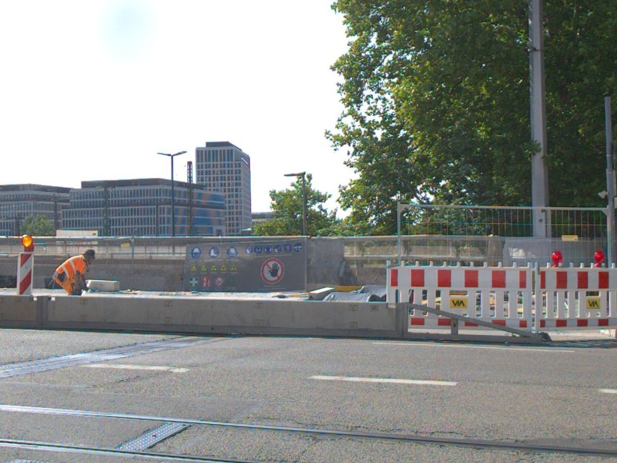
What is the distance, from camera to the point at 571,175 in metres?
22.4

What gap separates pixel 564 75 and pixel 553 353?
13103 millimetres

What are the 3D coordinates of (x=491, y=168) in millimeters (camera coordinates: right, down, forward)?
(5278, -1740, 25300)

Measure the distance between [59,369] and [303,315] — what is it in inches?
185

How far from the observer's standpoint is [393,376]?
367 inches

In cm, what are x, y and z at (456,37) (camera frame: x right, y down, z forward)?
(377, -470, 2226)

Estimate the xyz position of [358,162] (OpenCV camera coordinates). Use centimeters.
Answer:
(150, -198, 2617)

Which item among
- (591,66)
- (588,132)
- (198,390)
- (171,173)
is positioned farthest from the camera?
(171,173)

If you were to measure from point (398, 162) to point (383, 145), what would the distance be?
0.91 metres

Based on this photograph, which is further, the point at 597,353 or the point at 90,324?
the point at 90,324

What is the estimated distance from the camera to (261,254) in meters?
23.5

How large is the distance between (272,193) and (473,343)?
54894 millimetres

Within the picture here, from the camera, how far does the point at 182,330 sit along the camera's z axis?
45.7 feet

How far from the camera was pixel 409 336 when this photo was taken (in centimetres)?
1303

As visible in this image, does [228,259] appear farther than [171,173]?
No

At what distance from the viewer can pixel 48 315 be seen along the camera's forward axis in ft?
47.6

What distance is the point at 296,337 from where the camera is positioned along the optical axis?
42.7 ft

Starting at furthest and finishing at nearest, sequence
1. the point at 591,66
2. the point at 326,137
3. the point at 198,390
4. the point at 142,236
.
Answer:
the point at 326,137
the point at 142,236
the point at 591,66
the point at 198,390

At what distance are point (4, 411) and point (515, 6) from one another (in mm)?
18947

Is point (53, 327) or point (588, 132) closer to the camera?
point (53, 327)

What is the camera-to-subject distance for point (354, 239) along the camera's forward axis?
2306cm

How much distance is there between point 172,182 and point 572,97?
2885 centimetres

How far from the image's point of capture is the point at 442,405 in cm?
759
